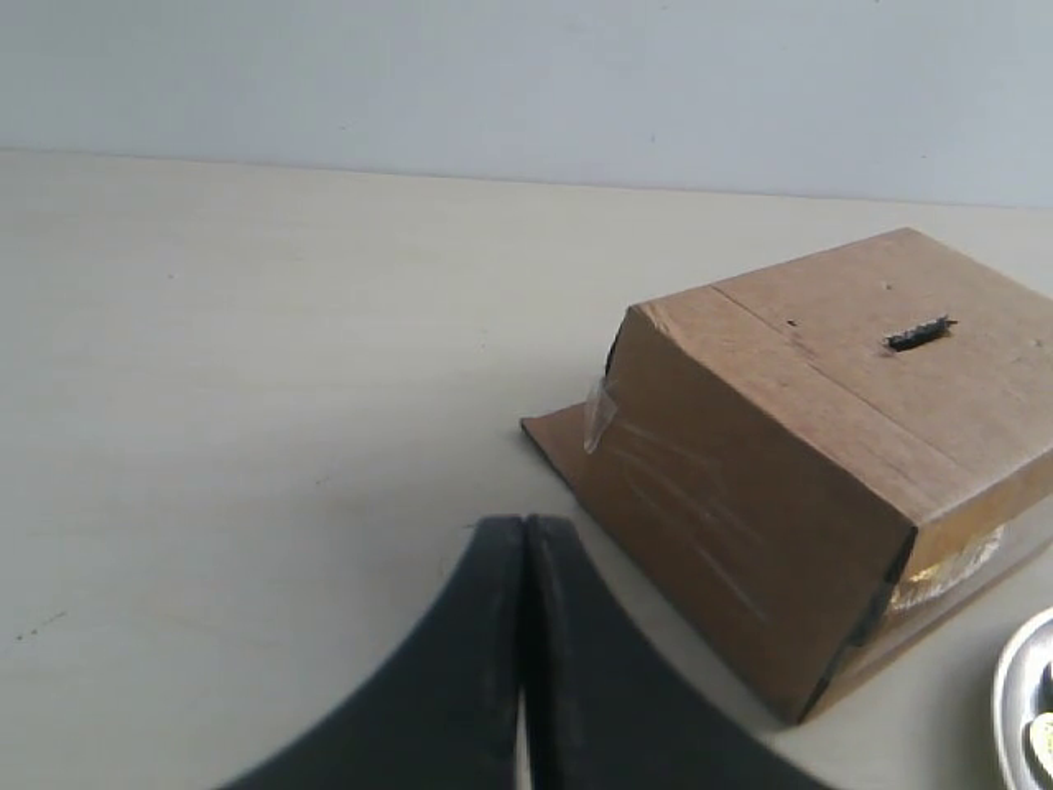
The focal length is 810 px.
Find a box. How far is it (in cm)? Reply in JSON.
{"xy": [823, 478], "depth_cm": 26.2}
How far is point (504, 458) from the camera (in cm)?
40.1
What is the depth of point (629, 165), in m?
0.691
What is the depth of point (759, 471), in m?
0.283
